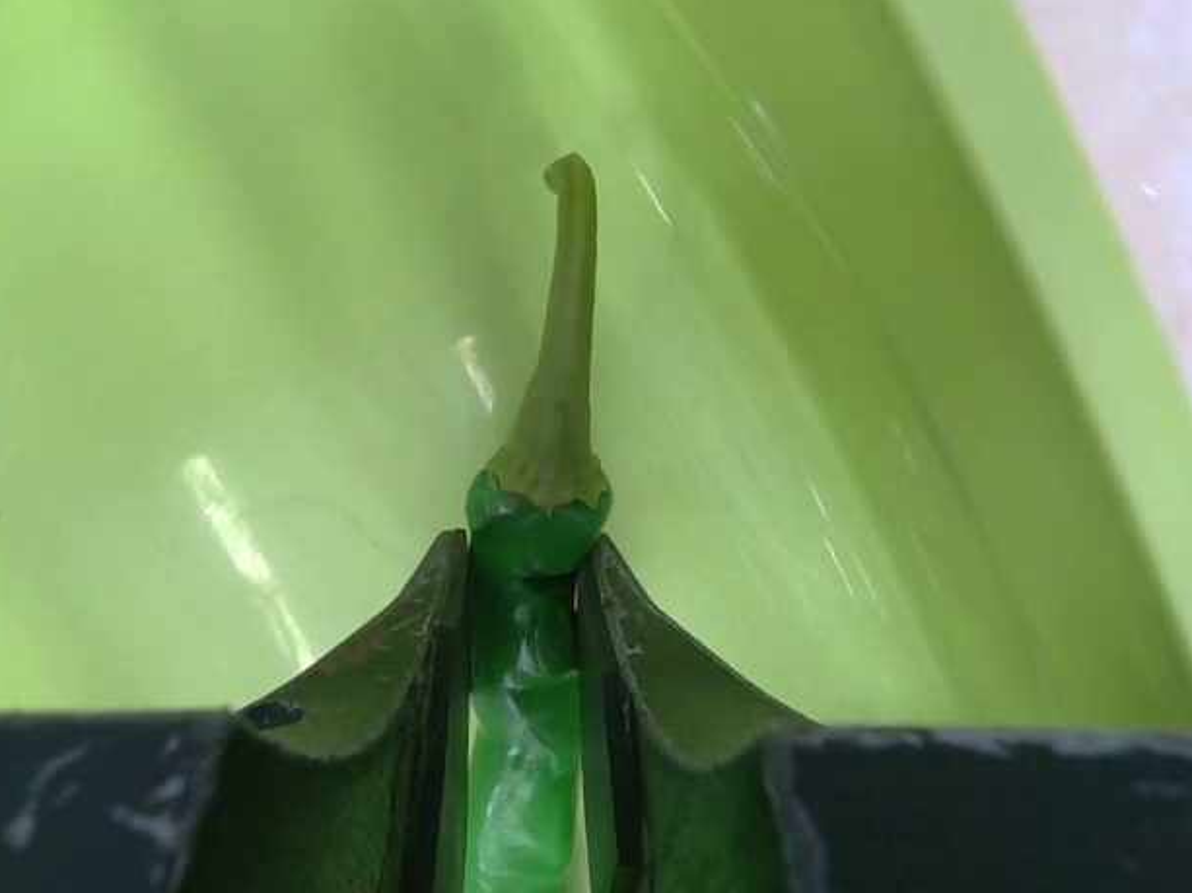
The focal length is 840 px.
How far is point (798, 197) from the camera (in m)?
0.144
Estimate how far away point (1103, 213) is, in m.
0.142
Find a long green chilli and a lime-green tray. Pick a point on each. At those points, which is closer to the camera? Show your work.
Long green chilli: pixel (539, 491), depth: about 12.6 cm
Lime-green tray: pixel (144, 209), depth: about 15.5 cm
Depths: 12.6 < 15.5
Closer: long green chilli
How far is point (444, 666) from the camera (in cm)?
8.7
